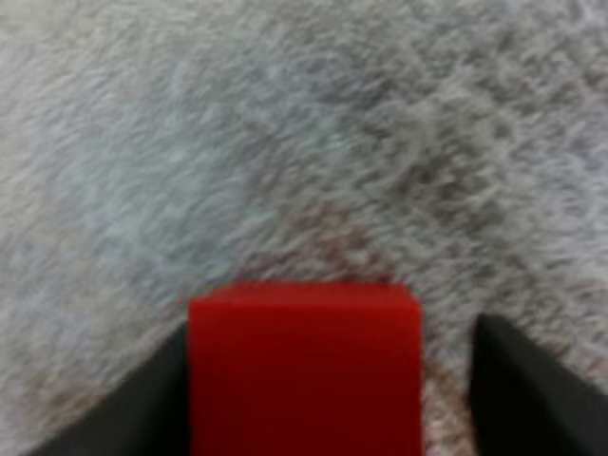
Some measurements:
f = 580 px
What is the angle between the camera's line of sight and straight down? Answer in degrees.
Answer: ~6 degrees
